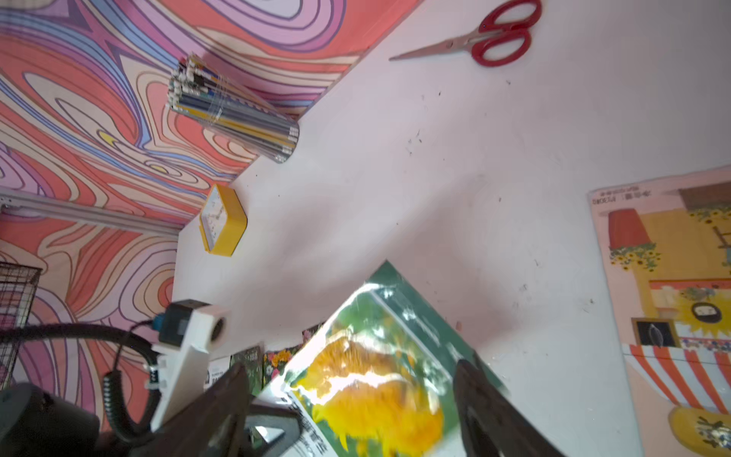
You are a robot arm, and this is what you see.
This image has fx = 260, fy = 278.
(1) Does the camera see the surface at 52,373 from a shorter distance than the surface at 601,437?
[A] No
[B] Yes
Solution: [A]
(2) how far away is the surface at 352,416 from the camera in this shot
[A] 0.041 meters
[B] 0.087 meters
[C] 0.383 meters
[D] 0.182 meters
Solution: [D]
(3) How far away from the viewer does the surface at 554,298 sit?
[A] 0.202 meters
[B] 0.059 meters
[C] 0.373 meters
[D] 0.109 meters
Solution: [A]
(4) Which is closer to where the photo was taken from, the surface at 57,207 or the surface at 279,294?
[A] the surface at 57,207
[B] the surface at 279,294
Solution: [B]
